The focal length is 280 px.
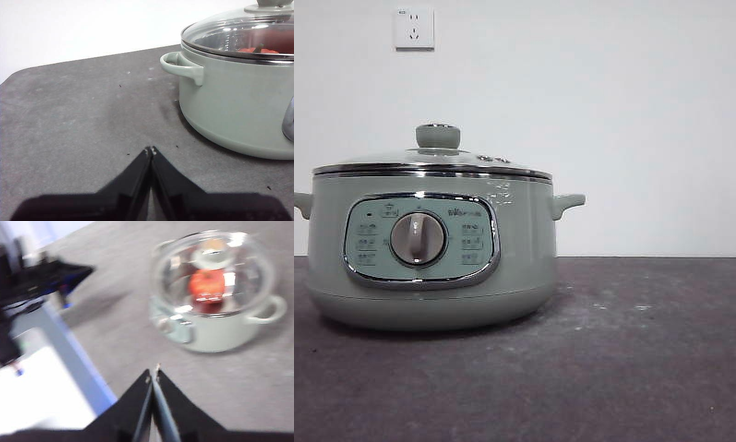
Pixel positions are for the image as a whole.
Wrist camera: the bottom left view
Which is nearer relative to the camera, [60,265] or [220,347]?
[220,347]

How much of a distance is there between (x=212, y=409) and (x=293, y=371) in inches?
7.08

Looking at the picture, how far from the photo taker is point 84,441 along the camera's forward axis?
5.6cm

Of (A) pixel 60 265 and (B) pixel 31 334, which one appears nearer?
(A) pixel 60 265

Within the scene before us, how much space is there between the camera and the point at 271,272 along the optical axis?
1.707 ft

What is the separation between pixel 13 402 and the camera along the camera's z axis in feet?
1.895

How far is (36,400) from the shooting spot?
573 millimetres

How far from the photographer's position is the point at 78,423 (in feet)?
1.758

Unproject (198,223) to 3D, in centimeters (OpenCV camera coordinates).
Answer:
(16.2, -34.2, 86.5)

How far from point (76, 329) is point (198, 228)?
492 mm

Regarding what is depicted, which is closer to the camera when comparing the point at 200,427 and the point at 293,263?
the point at 200,427

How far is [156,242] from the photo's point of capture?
83.5 centimetres

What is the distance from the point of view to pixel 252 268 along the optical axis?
575 mm

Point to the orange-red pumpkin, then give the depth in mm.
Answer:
[206, 286], 557 mm

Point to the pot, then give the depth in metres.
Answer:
(215, 320), 0.480 metres

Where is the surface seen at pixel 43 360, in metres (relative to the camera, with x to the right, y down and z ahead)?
(-0.233, 0.065, 0.629)

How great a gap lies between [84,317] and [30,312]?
0.147m

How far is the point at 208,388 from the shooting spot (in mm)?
544

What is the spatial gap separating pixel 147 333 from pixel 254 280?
0.852 feet
